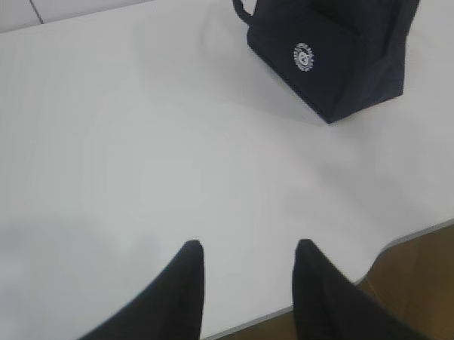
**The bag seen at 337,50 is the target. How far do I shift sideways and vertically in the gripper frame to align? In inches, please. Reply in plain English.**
The alignment correction needed for the bag seen at 337,50 in the gripper's own frame is 3.9 in to the right and 1.9 in up.

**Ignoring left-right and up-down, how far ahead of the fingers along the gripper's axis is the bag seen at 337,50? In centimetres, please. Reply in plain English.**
The approach-axis offset between the TCP and the bag seen at 337,50 is 31.8 cm.

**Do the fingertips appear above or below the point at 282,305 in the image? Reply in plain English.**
In the image, the fingertips are above the point at 282,305.

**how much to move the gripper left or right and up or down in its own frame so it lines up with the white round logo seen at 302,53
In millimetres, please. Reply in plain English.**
To center the white round logo seen at 302,53 on the tool axis, the gripper moves 69 mm to the right and 43 mm up.

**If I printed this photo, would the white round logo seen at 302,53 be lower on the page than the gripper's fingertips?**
No.

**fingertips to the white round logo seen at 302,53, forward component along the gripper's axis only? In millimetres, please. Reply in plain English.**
The forward offset of the white round logo seen at 302,53 from the gripper's fingertips along the tool axis is 366 mm.

